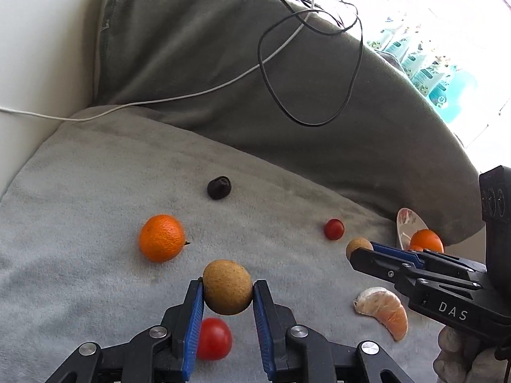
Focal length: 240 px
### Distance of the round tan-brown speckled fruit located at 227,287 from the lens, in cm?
Roughly 11.1 cm from the viewpoint.

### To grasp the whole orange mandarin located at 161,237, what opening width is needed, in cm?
It's about 3.7 cm across.

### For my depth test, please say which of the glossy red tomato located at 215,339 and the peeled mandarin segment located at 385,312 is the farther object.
I'd go with the peeled mandarin segment.

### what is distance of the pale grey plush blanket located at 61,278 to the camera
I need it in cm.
Around 14.8 cm.

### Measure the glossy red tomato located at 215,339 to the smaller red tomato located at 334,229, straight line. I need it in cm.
Roughly 18.5 cm in a straight line.

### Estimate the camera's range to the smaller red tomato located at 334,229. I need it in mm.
It's roughly 256 mm from the lens.

